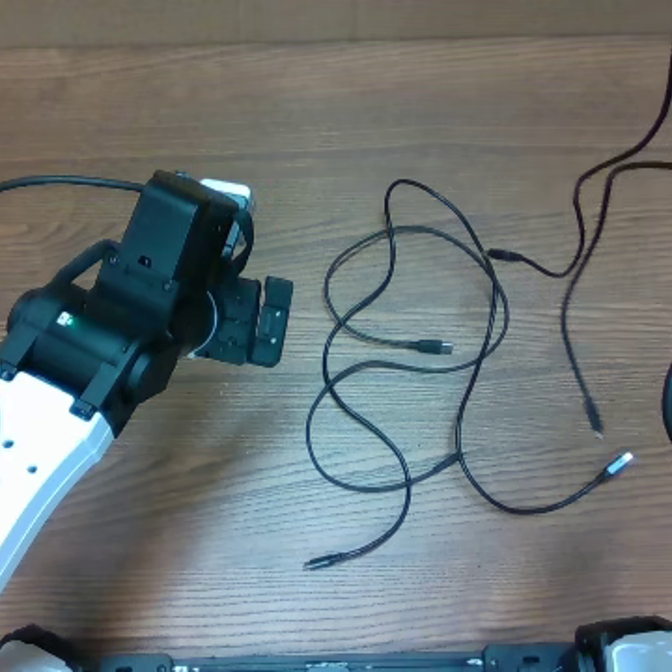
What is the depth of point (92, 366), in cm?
44.9
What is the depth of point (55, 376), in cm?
44.7
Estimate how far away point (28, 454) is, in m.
0.431
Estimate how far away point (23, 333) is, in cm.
45.6
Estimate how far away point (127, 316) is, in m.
0.468
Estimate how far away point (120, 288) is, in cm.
50.9
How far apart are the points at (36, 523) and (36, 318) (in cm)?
10.9
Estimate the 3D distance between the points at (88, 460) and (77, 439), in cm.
3.0
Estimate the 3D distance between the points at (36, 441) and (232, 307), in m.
0.224
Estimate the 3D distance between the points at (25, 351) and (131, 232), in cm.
9.8
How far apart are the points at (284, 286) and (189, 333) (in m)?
0.113
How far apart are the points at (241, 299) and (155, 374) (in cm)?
15.4
